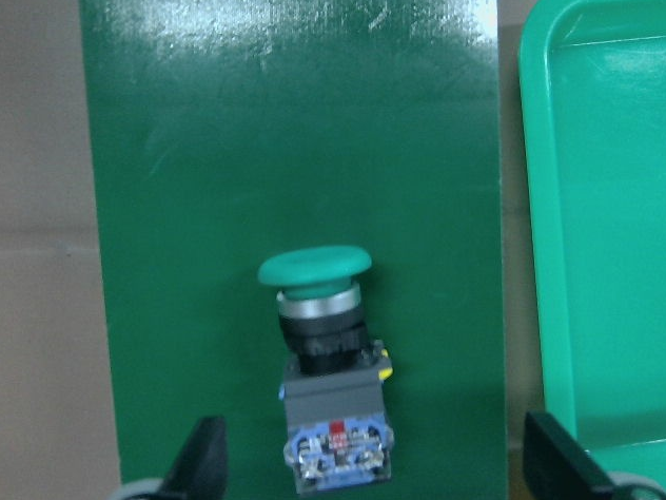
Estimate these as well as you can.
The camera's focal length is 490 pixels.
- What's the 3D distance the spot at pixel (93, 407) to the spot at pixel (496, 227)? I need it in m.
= 0.219
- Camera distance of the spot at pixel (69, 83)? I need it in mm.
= 240
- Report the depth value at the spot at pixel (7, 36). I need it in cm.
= 23.7
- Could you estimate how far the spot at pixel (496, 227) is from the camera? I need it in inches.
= 7.1
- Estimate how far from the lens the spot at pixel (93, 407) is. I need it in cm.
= 25.5
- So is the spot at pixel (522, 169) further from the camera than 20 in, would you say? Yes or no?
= No
